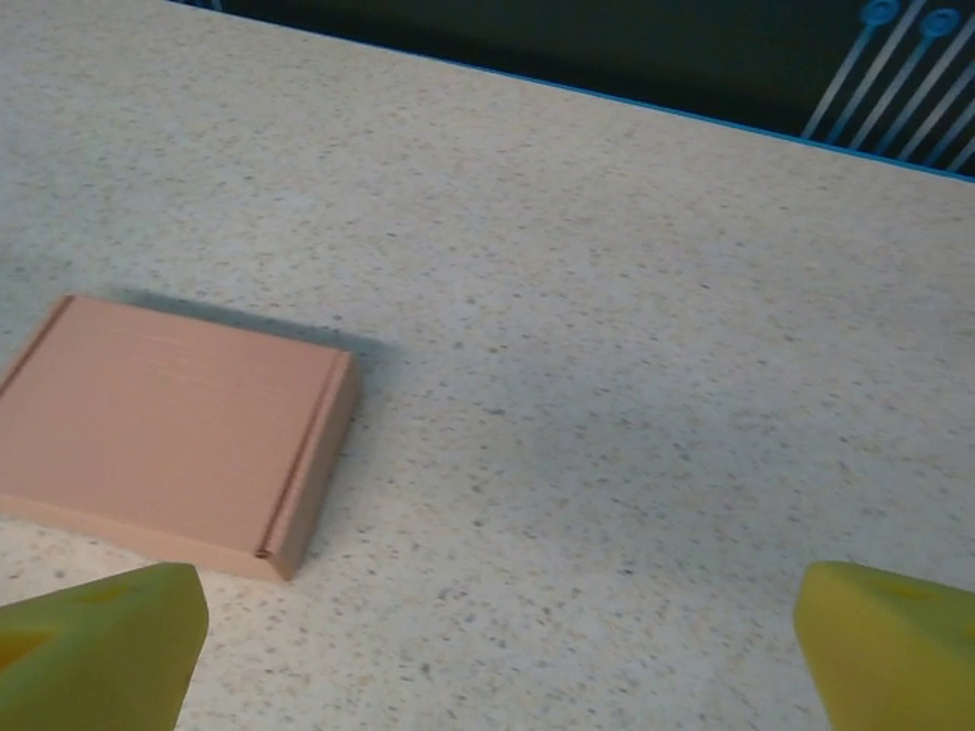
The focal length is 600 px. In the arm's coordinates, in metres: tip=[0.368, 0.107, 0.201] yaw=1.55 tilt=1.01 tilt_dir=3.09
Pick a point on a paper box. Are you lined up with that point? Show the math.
Paper box: at (168, 434)
Where the gripper would land if it went straight down: (472, 683)
Offset right in the picture ~ -0.136 m
Offset up in the picture ~ 0.093 m
Picture right, in the arm's axes = (cos(yaw), sin(yaw)) = (cos(1.55), sin(1.55)) = (0.021, 1.000)
Picture up, in the arm's axes = (-sin(yaw), cos(yaw)) = (-1.000, 0.021)
Move = offset right * picture right + offset up * picture up = -0.136 * (0.021, 1.000) + 0.093 * (-1.000, 0.021) = (-0.096, -0.134) m
Goal = tip + move = (0.368, 0.107) + (-0.096, -0.134) = (0.272, -0.027) m
Length of the move = sqrt((-0.096)**2 + (-0.134)**2) = 0.165 m
Lined up (within 0.02 m)? 0.165 >= 0.02, so no
